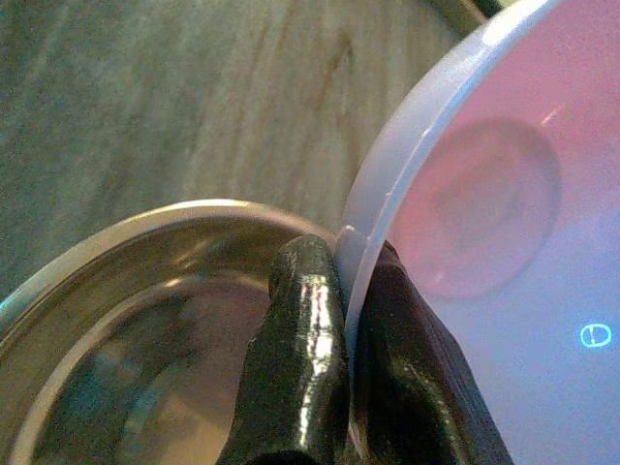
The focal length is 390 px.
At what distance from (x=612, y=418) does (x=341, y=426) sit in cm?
15.1

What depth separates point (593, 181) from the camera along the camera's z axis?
0.139 meters

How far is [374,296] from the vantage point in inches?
2.65

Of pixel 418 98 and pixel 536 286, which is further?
pixel 536 286

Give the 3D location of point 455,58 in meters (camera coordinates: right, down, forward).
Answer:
(0.028, -0.032, 0.074)

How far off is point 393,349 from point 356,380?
0.013 metres

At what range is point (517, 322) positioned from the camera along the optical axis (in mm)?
154

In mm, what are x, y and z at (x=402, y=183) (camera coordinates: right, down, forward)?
(16, -7, 65)

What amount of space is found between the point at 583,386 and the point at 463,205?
92mm

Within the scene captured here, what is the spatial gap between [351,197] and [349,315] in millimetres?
26

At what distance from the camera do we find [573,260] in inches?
5.98

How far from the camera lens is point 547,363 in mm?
155

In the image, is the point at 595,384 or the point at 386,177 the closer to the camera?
the point at 386,177

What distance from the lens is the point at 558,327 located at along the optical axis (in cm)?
15.6

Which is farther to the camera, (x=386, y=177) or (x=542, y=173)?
(x=542, y=173)

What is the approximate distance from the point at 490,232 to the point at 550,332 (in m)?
0.053

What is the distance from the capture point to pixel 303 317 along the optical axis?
0.063m

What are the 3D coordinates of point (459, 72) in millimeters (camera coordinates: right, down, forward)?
(26, -27, 68)

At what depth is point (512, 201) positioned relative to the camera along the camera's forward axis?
0.140m

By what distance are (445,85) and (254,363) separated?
0.188 feet

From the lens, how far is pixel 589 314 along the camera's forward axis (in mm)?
155
